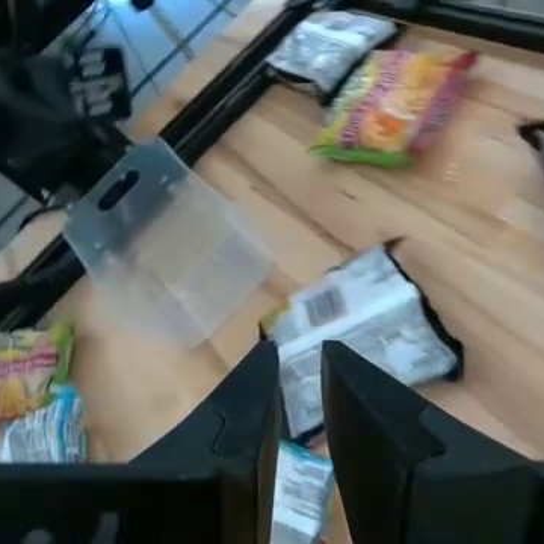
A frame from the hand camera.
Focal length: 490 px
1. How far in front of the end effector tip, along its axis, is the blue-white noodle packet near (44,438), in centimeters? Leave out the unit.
24.4
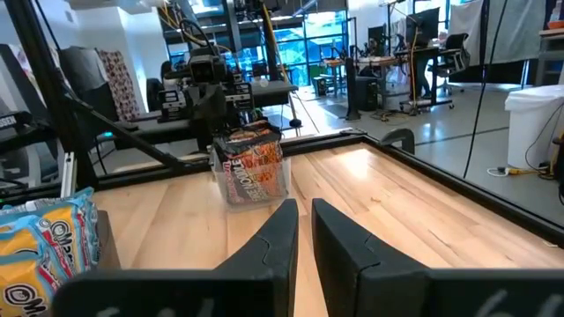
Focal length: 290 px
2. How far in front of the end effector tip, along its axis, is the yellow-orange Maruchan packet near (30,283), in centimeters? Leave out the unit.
9.8
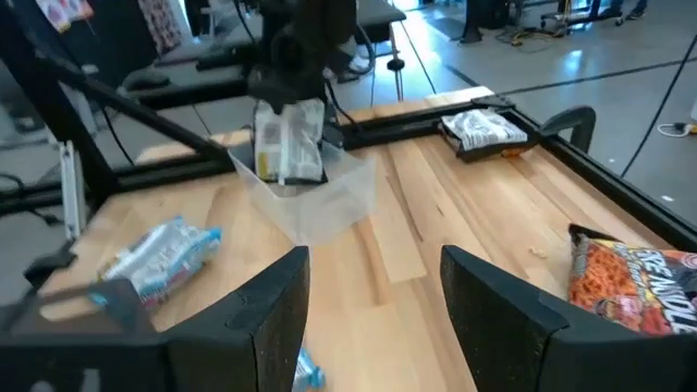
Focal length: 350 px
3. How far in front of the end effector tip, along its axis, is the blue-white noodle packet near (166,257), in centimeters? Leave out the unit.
25.4
